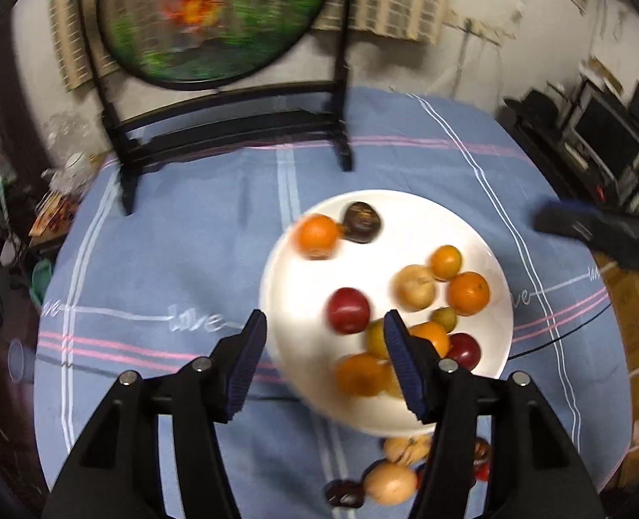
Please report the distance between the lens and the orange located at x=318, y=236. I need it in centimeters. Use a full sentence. Looking through the camera, the orange located at x=318, y=236 is about 24.1 cm away.
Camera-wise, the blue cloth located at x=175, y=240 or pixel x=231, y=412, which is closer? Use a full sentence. Between the blue cloth located at x=175, y=240 and pixel x=231, y=412, the lens is nearest to pixel x=231, y=412.
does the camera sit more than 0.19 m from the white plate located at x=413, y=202 Yes.
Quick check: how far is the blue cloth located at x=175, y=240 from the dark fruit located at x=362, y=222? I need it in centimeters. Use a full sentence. Measured point to point, the blue cloth located at x=175, y=240 and the dark fruit located at x=362, y=222 are 22.0 cm apart.
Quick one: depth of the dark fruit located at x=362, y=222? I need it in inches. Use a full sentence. The distance from the camera to the dark fruit located at x=362, y=222 is 10.6 in.
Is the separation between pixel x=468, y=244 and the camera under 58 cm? Yes.
